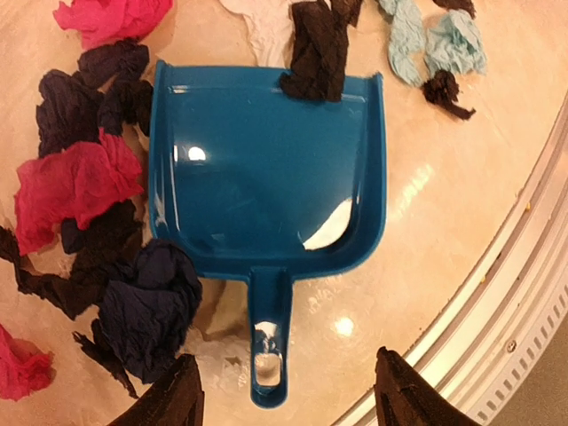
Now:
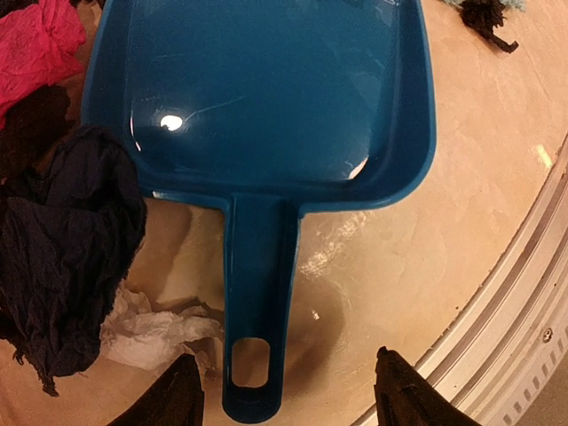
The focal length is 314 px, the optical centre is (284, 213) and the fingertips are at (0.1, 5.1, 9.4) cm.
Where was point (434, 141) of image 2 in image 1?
[384, 217]
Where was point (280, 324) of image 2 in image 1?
[284, 345]
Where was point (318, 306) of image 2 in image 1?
[312, 333]
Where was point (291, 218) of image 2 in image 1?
[287, 283]
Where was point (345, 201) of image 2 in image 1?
[323, 269]
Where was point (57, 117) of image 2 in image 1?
[128, 220]
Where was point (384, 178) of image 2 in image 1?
[352, 246]
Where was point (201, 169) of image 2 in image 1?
[230, 250]
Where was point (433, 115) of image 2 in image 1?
[384, 198]
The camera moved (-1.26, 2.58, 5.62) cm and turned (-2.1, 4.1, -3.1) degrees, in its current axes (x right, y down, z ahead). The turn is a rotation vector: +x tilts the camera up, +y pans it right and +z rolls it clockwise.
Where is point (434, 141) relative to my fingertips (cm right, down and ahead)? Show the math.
Same point in image 1: (384, 217)
Lens distortion: too large to triangulate
Estimated depth ≈ 9.7 cm
Right of the camera ≈ 5.1 cm
Down from the camera ≈ -2.5 cm
Offset = (right, down, depth) − fingertips = (5.1, -2.5, 9.7) − (0.1, 5.1, 9.4) = (5.0, -7.6, 0.3) cm
Between the fingers? no
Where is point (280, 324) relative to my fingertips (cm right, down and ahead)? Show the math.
Same point in image 1: (284, 345)
Lens distortion: small
Corrected for the turn = (284, 345) rotated by (2.1, -4.1, 3.1) degrees = (255, 331)
Disparity in x = 255 − 280 = -25 px
Pixels from centre = 255 − 284 = -29 px
Depth = (focal length × move right − pixels from centre × move ahead) / disparity = (314 × (-1.26) − (-29) × 5.62) / (-25) = (-395.64 − (-162.98)) / (-25) = -232.66 / (-25) = 9.3 cm
Right of the camera = (x − centre x) × depth / focal length = (280 − 284) × 9.3 / 314 = -0.1 cm
Down from the camera = (y − centre y) × depth / focal length = (324 − 213) × 9.3 / 314 = 3.3 cm
Offset = (right, down, depth) − fingertips = (-0.1, 3.3, 9.3) − (0.1, 5.1, 9.4) = (-0.2, -1.8, -0.1) cm
Between the fingers? maybe
